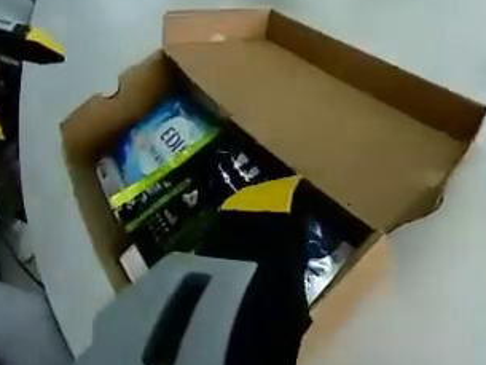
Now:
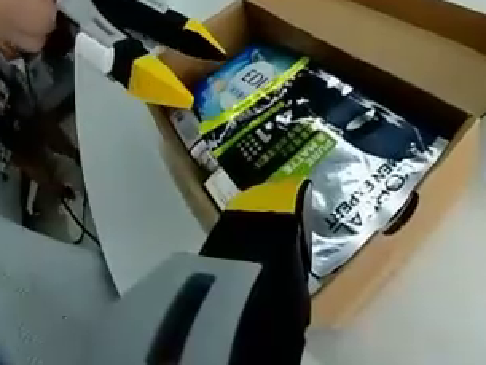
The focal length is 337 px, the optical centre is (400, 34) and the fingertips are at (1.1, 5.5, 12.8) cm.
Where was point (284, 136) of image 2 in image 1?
[189, 219]
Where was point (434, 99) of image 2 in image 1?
[336, 205]
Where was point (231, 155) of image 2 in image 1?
[142, 232]
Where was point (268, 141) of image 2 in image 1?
[175, 223]
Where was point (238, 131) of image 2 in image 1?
[148, 206]
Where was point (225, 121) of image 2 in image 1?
[139, 192]
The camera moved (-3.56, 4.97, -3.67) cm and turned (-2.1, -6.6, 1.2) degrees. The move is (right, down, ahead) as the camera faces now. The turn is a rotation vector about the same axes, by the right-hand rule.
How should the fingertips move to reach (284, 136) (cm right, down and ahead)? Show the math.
Same point in image 1: (189, 219)
Lens distortion: too large to triangulate
Depth ≈ 22.7 cm
Right of the camera ≈ -8.4 cm
Down from the camera ≈ 7.4 cm
Offset = (right, down, depth) − fingertips = (-8.4, 7.4, 22.7) − (1.1, 5.5, 12.8) = (-9.5, 1.9, 9.9) cm
Would the fingertips close on that exact spot? no
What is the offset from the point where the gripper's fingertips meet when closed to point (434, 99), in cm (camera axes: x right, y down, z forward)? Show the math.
Same point in image 1: (336, 205)
Lens distortion: too large to triangulate
Depth ≈ 21.8 cm
Right of the camera = (x − centre x) × depth ÷ focal length = (434 − 400) × 21.8 ÷ 337 = 2.2 cm
Down from the camera = (y − centre y) × depth ÷ focal length = (99 − 34) × 21.8 ÷ 337 = 4.2 cm
Offset = (right, down, depth) − fingertips = (2.2, 4.2, 21.8) − (1.1, 5.5, 12.8) = (1.1, -1.3, 9.0) cm
Would the fingertips close on that exact spot? no
